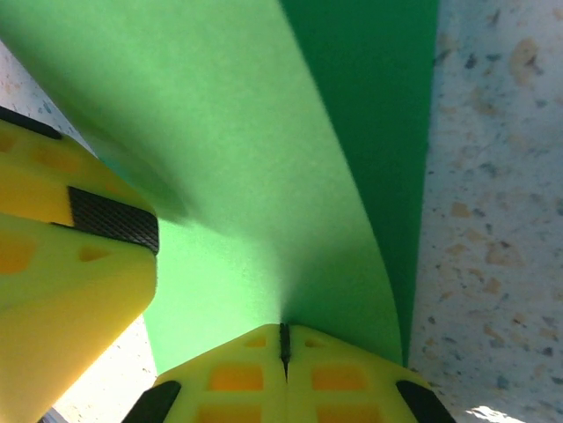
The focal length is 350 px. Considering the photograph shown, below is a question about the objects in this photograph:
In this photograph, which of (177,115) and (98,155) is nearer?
(177,115)

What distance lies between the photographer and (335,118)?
0.064m

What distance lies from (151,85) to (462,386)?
0.324ft

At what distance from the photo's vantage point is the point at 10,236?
0.060 meters

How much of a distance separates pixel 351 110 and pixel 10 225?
0.064 meters

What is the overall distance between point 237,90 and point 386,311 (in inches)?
2.22

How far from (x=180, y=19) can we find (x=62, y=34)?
0.048 meters

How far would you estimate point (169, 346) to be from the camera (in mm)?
131

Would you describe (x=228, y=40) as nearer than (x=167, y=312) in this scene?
Yes

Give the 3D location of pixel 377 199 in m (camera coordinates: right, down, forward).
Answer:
(0.018, -0.003, 0.065)

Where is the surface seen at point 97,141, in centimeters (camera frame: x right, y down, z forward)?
(-5.9, -2.3, 10.9)

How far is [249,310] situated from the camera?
97mm

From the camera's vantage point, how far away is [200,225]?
0.311 feet

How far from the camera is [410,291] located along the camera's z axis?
0.068 metres

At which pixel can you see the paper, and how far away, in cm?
(264, 176), 7.7 cm

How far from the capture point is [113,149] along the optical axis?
10.5cm

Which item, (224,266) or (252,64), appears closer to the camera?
(252,64)

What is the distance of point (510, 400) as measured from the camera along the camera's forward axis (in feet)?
0.215
